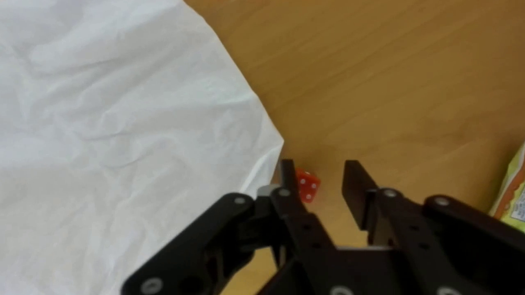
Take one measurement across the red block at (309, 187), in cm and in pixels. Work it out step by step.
Real size ~ 1.9 cm
Endpoints: (307, 171), (311, 202)
Size in pixels = sqrt((311 - 307)**2 + (202 - 171)**2) = 31 px
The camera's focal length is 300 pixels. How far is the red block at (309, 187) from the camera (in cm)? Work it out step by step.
Depth = focal length * real size / size in pixels = 300 * 1.9 / 31 = 18.4 cm
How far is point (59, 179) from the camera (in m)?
0.183
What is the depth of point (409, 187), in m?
0.196
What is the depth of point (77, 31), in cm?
17.0
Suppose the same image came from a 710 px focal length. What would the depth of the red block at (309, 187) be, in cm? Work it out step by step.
Depth = focal length * real size / size in pixels = 710 * 1.9 / 31 = 43.5 cm
